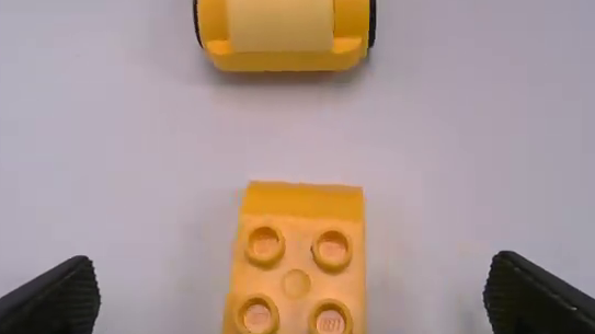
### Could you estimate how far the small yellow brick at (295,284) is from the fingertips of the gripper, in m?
0.004 m

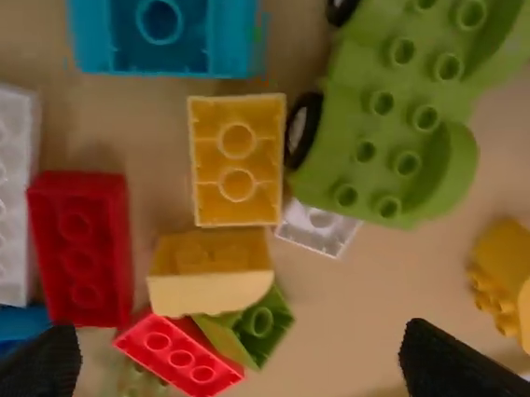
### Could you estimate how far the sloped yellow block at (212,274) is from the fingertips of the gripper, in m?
0.050 m

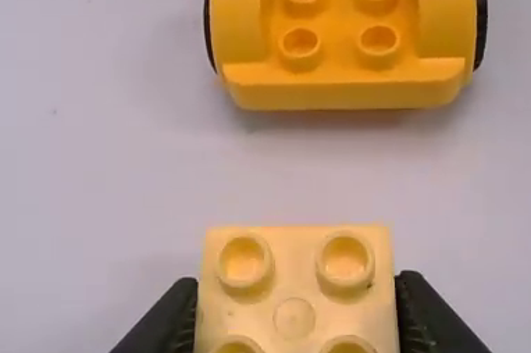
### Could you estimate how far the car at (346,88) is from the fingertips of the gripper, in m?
0.044 m

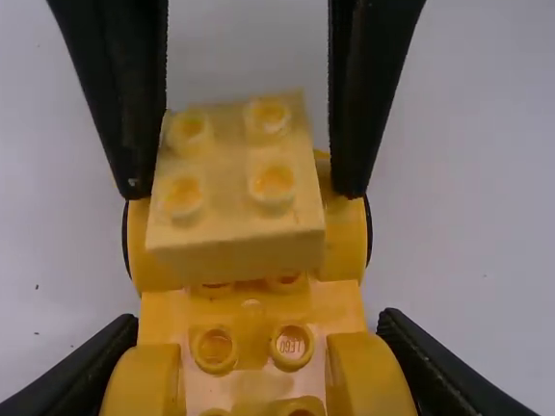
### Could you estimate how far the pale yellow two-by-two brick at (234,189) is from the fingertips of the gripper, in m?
0.043 m

